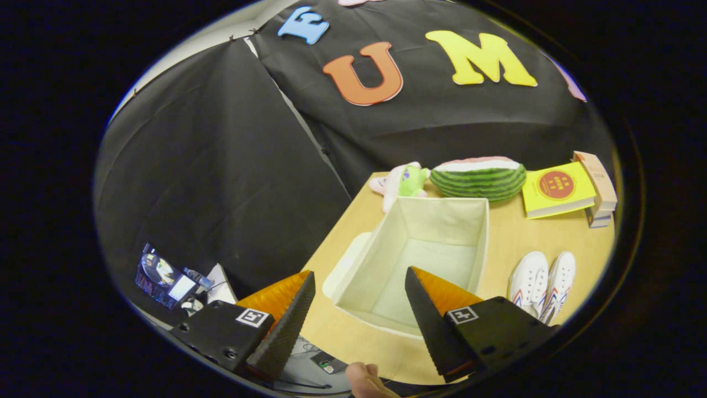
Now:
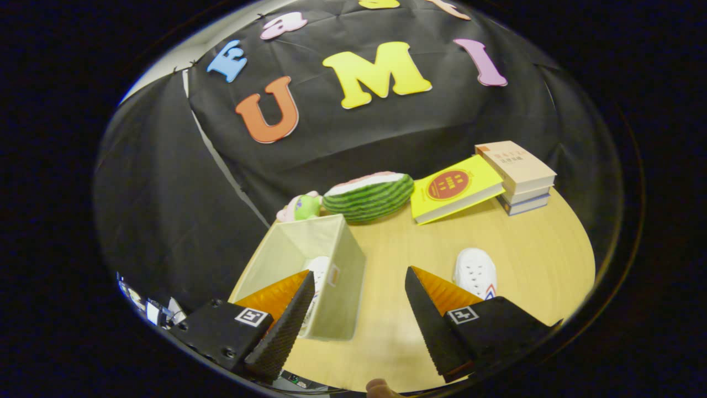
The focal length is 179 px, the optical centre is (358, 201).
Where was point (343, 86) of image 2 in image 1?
[453, 61]
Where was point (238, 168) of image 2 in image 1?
[324, 130]
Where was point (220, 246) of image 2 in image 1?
[291, 211]
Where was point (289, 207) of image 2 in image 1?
[390, 175]
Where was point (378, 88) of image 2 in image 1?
[489, 71]
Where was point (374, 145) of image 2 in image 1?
[484, 125]
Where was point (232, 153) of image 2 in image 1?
[318, 114]
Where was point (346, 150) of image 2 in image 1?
[456, 126]
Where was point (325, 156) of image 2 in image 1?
[431, 128]
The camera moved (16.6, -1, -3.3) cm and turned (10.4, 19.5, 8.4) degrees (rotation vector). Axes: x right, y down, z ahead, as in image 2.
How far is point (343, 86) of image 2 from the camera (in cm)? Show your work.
Match in image 1: (453, 61)
Lens distortion: too large to triangulate
Estimated depth: about 54.6 cm
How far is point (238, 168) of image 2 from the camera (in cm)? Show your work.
Match in image 1: (324, 130)
Lens distortion: too large to triangulate
Estimated depth: about 82.2 cm
